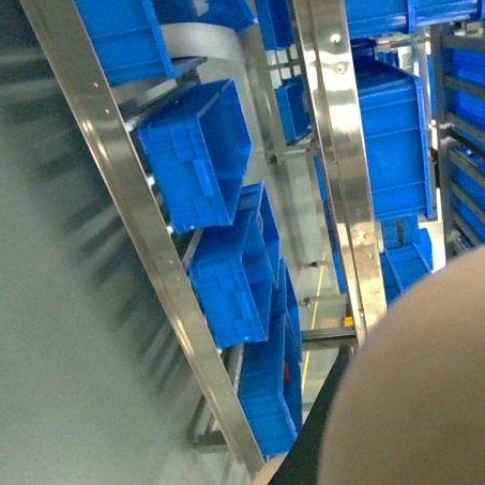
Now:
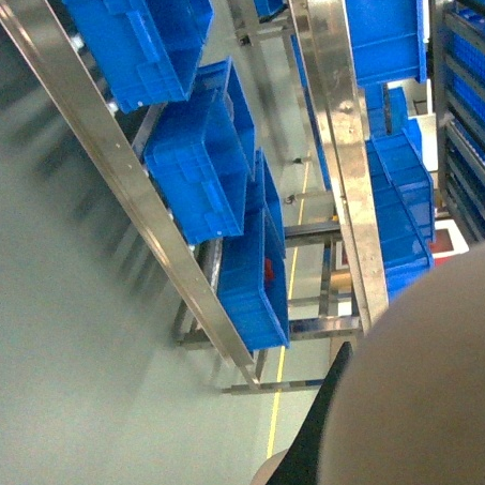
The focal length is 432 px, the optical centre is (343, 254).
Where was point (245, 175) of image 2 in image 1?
[271, 283]
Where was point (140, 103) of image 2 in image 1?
[192, 226]
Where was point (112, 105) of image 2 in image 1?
[170, 228]
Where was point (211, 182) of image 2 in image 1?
[244, 293]
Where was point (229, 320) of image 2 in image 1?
[247, 422]
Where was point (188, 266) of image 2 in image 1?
[215, 366]
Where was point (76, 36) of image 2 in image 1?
[150, 176]
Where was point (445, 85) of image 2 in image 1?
[451, 206]
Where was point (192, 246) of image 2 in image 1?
[220, 350]
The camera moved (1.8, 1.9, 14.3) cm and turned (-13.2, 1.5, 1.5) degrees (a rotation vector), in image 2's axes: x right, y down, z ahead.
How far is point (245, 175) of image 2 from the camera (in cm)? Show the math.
Same point in image 1: (271, 283)
Lens distortion: small
With the camera's turn undone = (271, 283) rotated by (13.2, -1.5, -1.5) degrees = (258, 185)
Parallax in x = 258 - 245 = 13 px
Pixels from centre = 258 - 343 = -85 px
Depth = (focal length * move right - pixels from centre * move ahead) / parallax = (432 * 1.8 - (-85) * 14.3) / 13 = (777.6 - (-1215.5)) / 13 = 1993.1 / 13 = 153.3 cm
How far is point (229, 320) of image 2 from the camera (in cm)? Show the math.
Same point in image 1: (247, 422)
Lens distortion: small
With the camera's turn undone = (247, 422) rotated by (13.2, -1.5, -1.5) degrees = (244, 318)
Parallax in x = 244 - 229 = 15 px
Pixels from centre = 244 - 343 = -99 px
Depth = (focal length * move right - pixels from centre * move ahead) / parallax = (432 * 1.8 - (-99) * 14.3) / 15 = (777.6 - (-1415.7)) / 15 = 2193.3 / 15 = 146.2 cm
